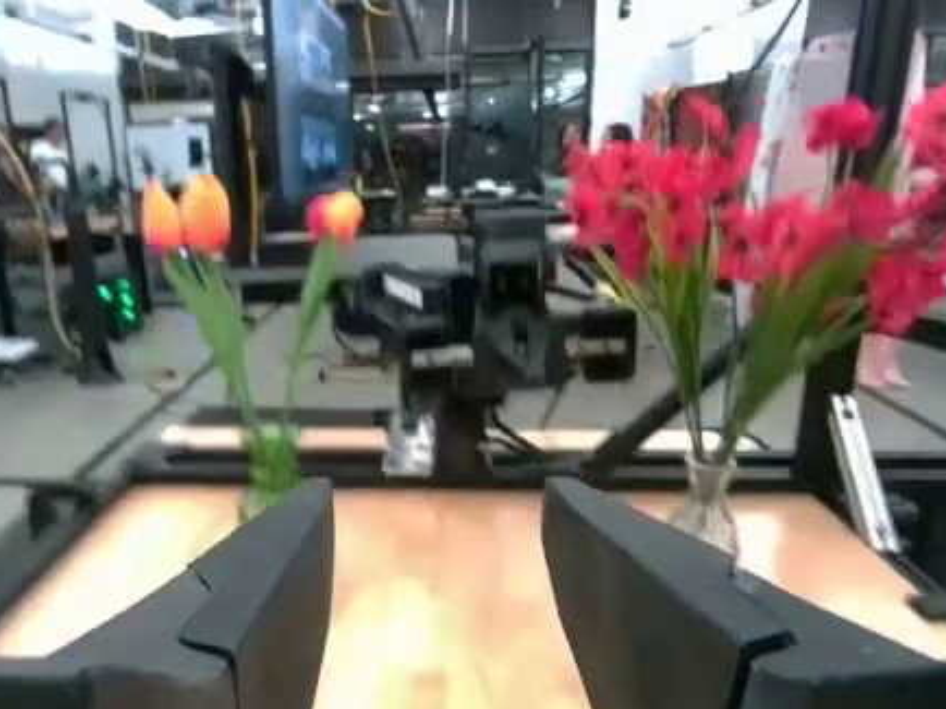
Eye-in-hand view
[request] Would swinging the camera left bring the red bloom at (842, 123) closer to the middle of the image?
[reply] no
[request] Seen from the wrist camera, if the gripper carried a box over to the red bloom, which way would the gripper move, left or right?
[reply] right
